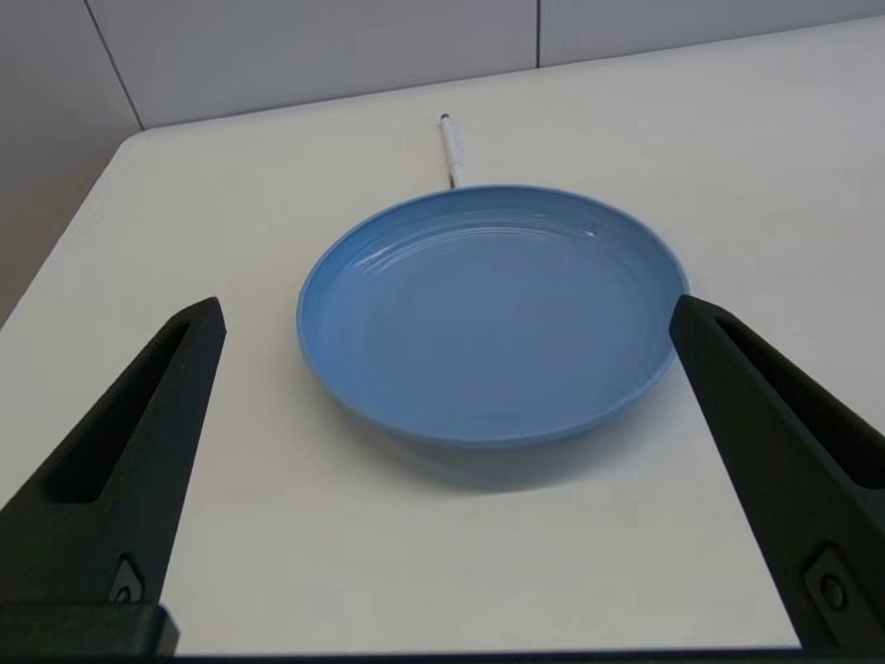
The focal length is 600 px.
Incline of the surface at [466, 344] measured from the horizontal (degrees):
2
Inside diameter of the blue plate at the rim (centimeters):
19.0
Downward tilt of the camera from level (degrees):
43
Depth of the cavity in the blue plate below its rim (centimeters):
2.3
